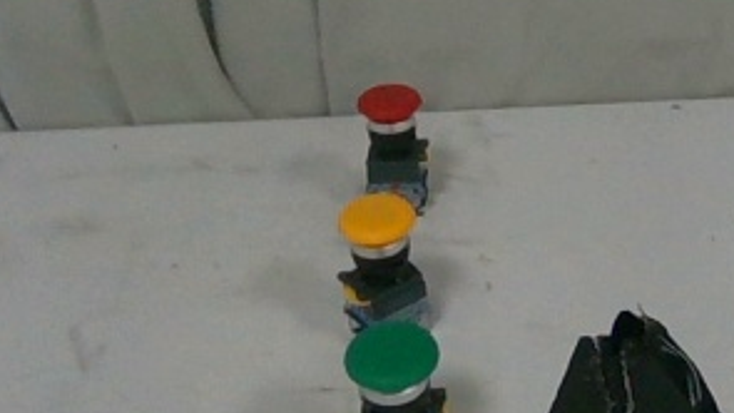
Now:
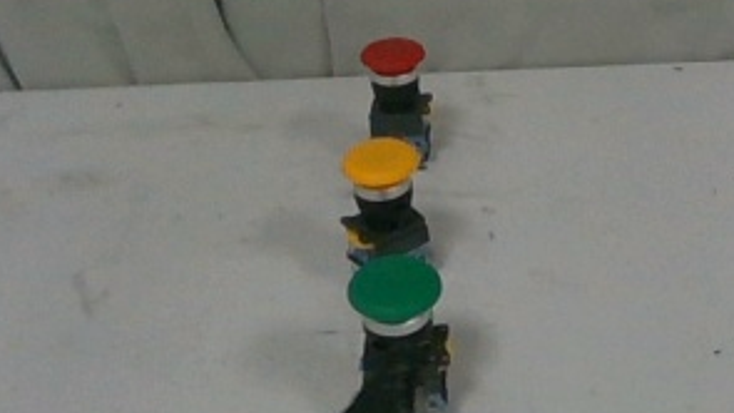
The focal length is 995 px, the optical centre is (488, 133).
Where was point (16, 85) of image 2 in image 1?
[11, 126]
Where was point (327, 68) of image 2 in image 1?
[323, 107]
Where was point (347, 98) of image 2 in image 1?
[344, 138]
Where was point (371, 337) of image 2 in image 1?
[369, 405]
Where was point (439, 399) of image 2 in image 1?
out of view
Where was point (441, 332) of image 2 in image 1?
[439, 396]
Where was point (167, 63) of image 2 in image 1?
[163, 103]
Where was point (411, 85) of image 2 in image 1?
[408, 133]
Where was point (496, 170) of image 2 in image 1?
[493, 215]
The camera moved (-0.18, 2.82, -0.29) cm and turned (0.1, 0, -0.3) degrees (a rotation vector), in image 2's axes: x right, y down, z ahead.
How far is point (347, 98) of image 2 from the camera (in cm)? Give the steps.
Match in image 1: (344, 138)
Lens distortion: small
Without the rotation = (344, 138) rotated by (-0.1, 0, 0.3) degrees = (344, 139)
Parallax in y = 139 − 98 = 41 px
Pixels from centre = 139 − 133 = 6 px
Depth = (focal length × move down − pixels from centre × move ahead) ÷ parallax = (995 × 2.82 − 6 × (-0.29)) ÷ 41 = (2805.9 − (-1.74)) ÷ 41 = 2807.64 ÷ 41 = 68.5 cm
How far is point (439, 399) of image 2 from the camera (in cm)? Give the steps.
Match in image 1: out of view, so can't triangulate
Depth ≈ 42.0 cm
